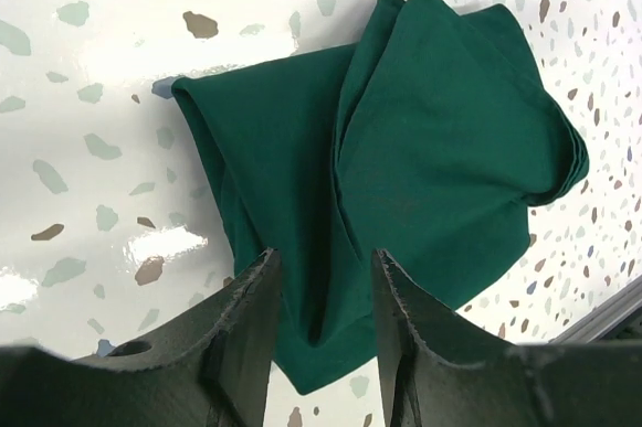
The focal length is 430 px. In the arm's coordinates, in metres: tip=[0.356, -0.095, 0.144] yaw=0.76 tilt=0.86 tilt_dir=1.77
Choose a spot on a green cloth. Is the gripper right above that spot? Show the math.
Green cloth: at (413, 140)
Spot straight below the gripper: (245, 211)
Offset right in the picture ≈ 0.107 m
Offset up in the picture ≈ 0.034 m
Picture right, in the arm's axes = (cos(yaw), sin(yaw)) = (cos(0.76), sin(0.76)) = (0.725, 0.689)
Picture up, in the arm's axes = (-sin(yaw), cos(yaw)) = (-0.689, 0.725)
Move = offset right · picture right + offset up · picture up = 0.107 · (0.725, 0.689) + 0.034 · (-0.689, 0.725) = (0.054, 0.098) m
Target = tip + move = (0.356, -0.095) + (0.054, 0.098) = (0.410, 0.003) m
Length of the move = √(0.054² + 0.098²) = 0.112 m
Lined up (within 0.02 m)? 0.112 ≥ 0.02, so no
